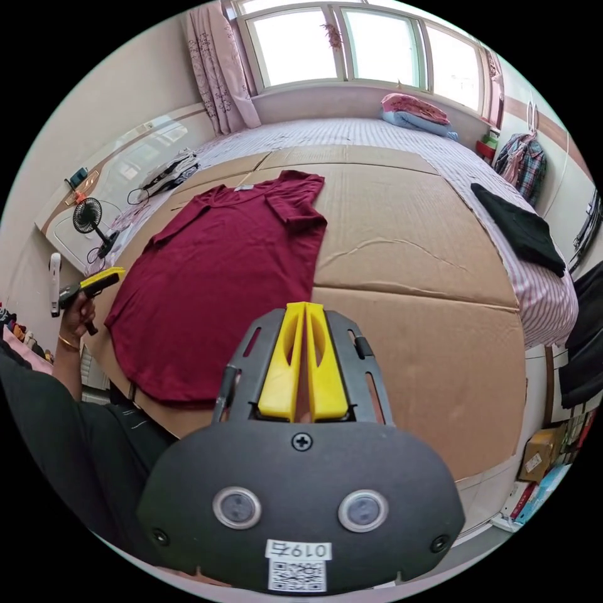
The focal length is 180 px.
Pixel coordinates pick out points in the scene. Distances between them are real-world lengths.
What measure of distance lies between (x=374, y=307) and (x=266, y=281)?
0.732 ft

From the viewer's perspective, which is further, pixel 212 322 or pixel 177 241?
pixel 177 241

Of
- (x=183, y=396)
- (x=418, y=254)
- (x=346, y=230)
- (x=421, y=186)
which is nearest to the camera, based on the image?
(x=183, y=396)

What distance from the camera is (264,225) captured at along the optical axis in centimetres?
46.0

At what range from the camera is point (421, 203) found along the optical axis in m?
0.443

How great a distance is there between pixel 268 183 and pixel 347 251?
1.636ft

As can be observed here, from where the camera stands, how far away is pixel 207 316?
1.161ft

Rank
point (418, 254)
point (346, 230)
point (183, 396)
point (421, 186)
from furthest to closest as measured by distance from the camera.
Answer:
point (421, 186), point (346, 230), point (418, 254), point (183, 396)

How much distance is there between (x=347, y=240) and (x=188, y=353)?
440mm

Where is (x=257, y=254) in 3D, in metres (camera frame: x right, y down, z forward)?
(-0.109, -0.124, 0.407)

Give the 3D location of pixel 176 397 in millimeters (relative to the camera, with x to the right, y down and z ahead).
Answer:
(-268, 193, 283)

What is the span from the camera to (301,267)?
0.368 meters

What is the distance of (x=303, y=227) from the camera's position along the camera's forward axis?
1.387 feet

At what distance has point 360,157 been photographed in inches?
26.67

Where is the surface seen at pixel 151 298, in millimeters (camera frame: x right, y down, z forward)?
(-455, -20, 412)

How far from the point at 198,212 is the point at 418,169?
1.019 metres

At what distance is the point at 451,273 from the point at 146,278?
895 mm

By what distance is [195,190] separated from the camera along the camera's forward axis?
2.643 ft

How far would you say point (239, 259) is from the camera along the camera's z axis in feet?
1.345

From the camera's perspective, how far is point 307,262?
371 millimetres

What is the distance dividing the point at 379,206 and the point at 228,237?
0.455 m

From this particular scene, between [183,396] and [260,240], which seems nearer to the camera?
[183,396]

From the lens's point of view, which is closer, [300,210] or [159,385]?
[159,385]
